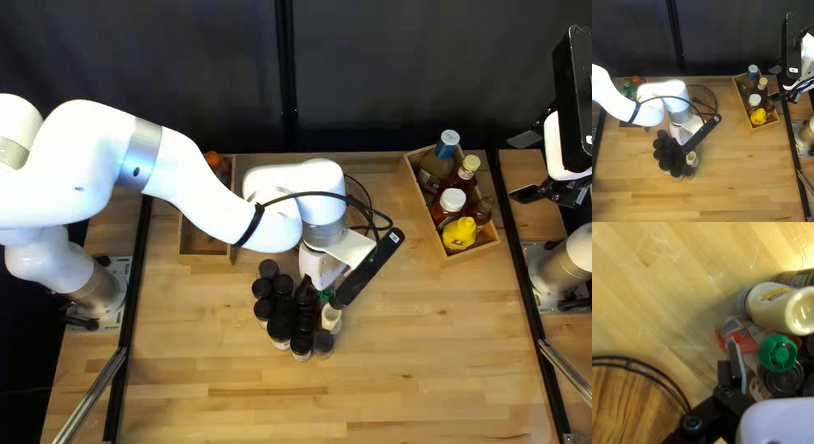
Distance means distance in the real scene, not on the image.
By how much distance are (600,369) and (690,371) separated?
0.121m

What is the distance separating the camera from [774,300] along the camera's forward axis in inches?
7.83

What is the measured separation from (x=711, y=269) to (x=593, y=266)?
5.97 inches

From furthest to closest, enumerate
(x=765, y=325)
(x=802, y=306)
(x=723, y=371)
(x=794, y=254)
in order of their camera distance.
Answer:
1. (x=794, y=254)
2. (x=765, y=325)
3. (x=802, y=306)
4. (x=723, y=371)

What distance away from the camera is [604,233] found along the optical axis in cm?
27.5

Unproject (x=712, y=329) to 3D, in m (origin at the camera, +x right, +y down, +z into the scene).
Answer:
(0.014, -0.005, 0.313)

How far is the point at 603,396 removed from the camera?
11.35 inches

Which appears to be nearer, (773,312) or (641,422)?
(773,312)

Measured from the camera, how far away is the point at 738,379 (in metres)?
0.110

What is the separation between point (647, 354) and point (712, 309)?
113mm

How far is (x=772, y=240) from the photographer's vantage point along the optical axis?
0.979 feet

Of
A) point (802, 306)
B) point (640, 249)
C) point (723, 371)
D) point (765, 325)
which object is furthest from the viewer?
point (640, 249)

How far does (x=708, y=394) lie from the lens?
1.092 feet

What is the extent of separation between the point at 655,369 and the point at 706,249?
0.582 feet

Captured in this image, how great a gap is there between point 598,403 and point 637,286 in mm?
163

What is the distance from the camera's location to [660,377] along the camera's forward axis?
0.969 ft

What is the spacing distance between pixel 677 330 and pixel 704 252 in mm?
113

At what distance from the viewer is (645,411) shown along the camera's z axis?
29.9cm

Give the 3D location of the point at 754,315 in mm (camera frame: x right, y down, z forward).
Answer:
(56, -19, 232)

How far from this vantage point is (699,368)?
32.3cm

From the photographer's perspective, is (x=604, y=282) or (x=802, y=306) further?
(x=604, y=282)

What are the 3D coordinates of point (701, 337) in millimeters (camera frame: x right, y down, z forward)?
(-3, 6, 314)

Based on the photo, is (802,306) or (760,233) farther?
(760,233)
